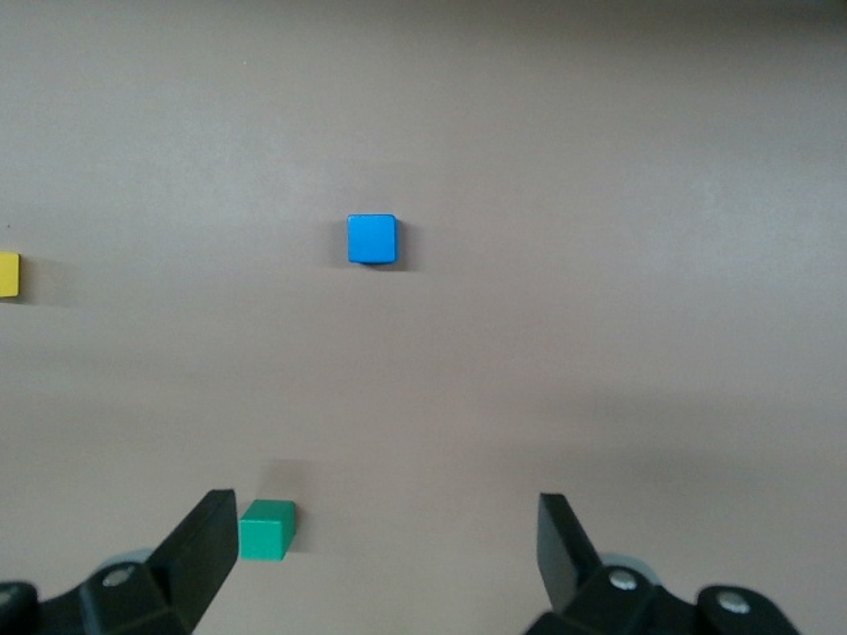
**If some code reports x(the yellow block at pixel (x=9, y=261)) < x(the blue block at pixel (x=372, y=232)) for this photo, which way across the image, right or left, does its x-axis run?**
right

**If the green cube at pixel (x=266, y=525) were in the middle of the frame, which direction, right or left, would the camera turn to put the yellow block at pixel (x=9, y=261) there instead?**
left

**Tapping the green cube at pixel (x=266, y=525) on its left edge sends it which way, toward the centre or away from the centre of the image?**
toward the centre

